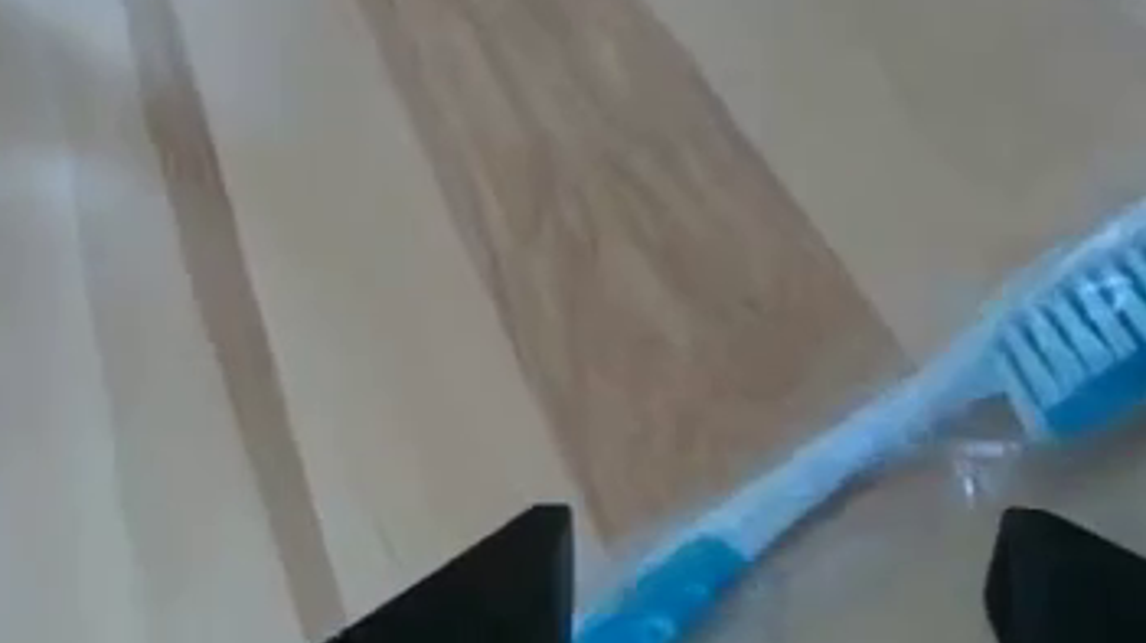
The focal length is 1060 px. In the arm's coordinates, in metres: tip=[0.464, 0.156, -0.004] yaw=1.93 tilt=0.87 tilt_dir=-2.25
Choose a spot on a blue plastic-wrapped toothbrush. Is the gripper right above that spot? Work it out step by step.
Blue plastic-wrapped toothbrush: pixel (932, 393)
Where the gripper would land: (838, 567)
Error right in the image ≈ 0.013 m
Error up in the image ≈ 0.018 m
Image right, in the arm's axes = (cos(yaw), sin(yaw)) = (cos(1.93), sin(1.93)) = (-0.352, 0.936)
Image up, in the arm's axes = (-sin(yaw), cos(yaw)) = (-0.936, -0.352)
Move = error right × image right + error up × image up = 0.013 × (-0.352, 0.936) + 0.018 × (-0.936, -0.352) = (-0.021, 0.006) m
Target = tip + move = (0.464, 0.156) + (-0.021, 0.006) = (0.443, 0.162) m
Length of the move = √((-0.021)² + 0.006²) = 0.022 m
Lined up (within 0.02 m)? 0.022 ≥ 0.02, so no
